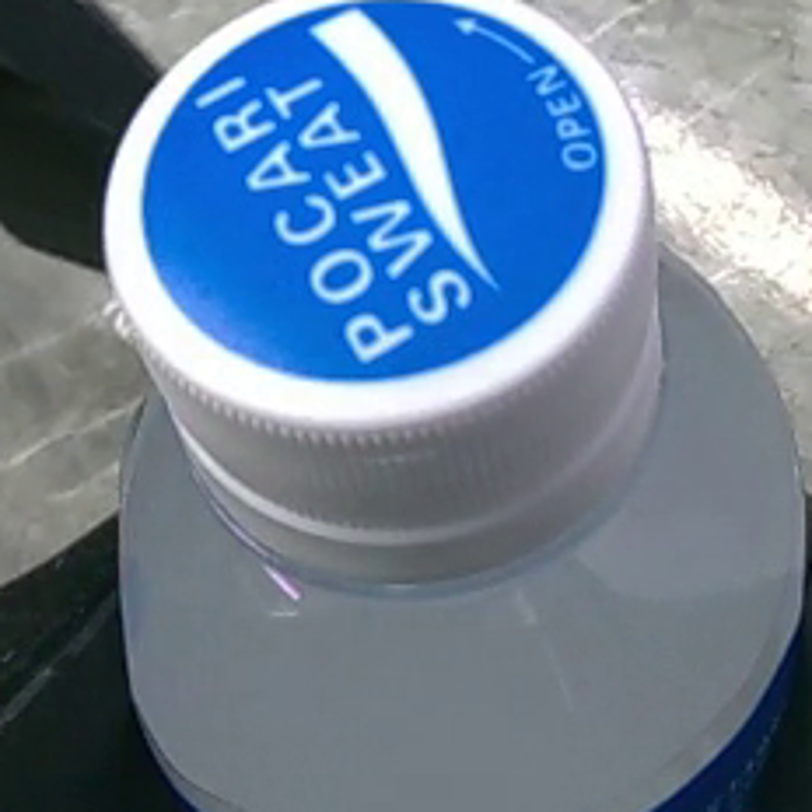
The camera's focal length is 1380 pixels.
How wide is the white cap seen at (379, 211), for grasping purposes? Measure in millimeters.
Answer: 27 mm or so.
